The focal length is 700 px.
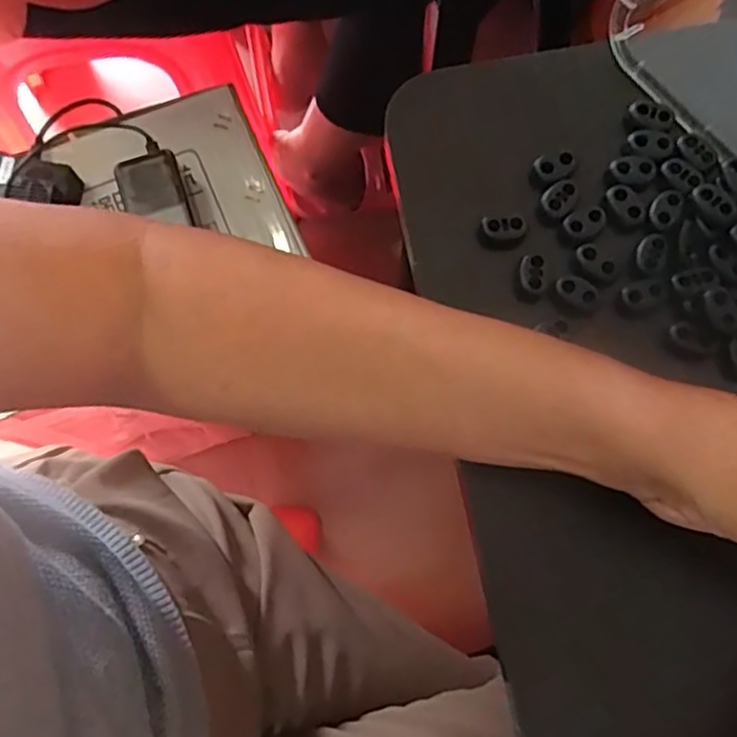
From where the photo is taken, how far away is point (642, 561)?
0.329 metres

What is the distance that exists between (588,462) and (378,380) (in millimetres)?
83

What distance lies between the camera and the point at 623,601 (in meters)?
0.328

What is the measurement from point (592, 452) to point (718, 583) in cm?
12.8

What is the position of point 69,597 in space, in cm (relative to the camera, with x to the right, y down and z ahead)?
(-12.7, 9.7, 29.7)

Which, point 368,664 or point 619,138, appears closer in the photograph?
point 619,138

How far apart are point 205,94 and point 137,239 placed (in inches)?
18.41

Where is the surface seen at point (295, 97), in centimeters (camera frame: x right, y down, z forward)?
(-11.4, -42.4, 109.7)

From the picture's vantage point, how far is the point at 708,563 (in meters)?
0.324

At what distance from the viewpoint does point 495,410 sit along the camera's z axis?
0.824 ft

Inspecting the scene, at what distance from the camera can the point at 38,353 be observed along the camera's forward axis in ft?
0.749

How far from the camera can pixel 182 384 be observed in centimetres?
26.7

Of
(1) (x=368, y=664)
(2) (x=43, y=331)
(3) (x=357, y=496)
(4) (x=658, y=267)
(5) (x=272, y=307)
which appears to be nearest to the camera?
(2) (x=43, y=331)

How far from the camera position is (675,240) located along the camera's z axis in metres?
0.318

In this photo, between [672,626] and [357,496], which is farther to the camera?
[357,496]

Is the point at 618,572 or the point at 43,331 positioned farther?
the point at 618,572

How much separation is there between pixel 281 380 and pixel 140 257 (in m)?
0.069

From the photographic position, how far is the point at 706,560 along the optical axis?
325 mm

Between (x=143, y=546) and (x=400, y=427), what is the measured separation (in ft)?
0.677

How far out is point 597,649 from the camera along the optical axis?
1.068 feet

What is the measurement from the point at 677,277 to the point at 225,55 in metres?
0.815

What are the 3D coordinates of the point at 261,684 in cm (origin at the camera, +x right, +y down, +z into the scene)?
(-6.4, 18.8, 41.8)

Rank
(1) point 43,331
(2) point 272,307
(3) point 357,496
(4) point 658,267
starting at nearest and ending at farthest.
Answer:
(1) point 43,331, (2) point 272,307, (4) point 658,267, (3) point 357,496
